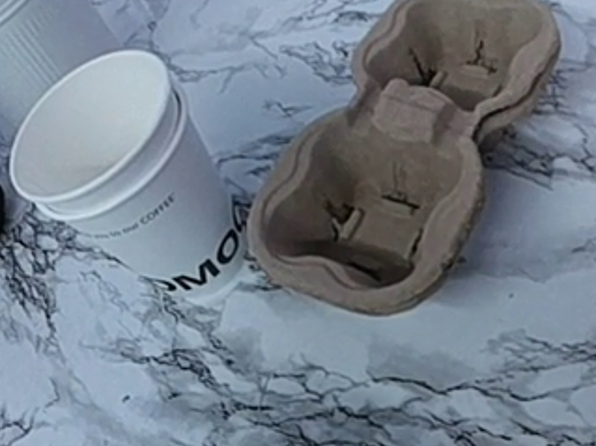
the point at <537, 415> z-depth (centimeters) = 27.1
d(the point at <333, 366>, the point at <512, 90>) (centimeters) = 16.6
Distance (the point at <314, 8>, the point at <537, 415>) (centimeters) = 34.6
the point at <333, 366> camera range (centimeters) = 31.8
